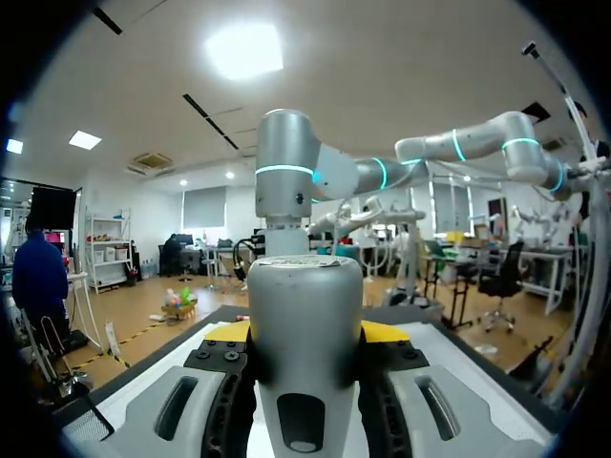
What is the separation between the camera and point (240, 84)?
1.63 m

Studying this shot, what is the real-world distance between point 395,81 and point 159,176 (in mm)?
4975

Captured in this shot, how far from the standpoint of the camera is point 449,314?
75.02 inches

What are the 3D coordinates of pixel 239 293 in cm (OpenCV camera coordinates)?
(-128.5, 103.1, 339.1)

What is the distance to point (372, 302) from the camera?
2486mm

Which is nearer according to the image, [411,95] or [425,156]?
[425,156]

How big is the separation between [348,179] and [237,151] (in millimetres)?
3672

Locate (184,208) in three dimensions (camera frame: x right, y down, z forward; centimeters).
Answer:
(-345.3, -76.5, 475.6)

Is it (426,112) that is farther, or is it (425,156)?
(426,112)

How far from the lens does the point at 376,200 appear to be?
54.71 inches

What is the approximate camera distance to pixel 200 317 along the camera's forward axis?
2180 millimetres

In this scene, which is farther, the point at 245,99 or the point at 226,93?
the point at 245,99

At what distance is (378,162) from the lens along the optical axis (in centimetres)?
50.5

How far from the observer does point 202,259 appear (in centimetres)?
461.5

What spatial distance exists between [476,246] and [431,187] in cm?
195.0

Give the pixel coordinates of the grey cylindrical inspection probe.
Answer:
[306, 296]

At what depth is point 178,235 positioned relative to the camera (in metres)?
4.56

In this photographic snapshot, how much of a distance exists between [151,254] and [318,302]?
5.66m
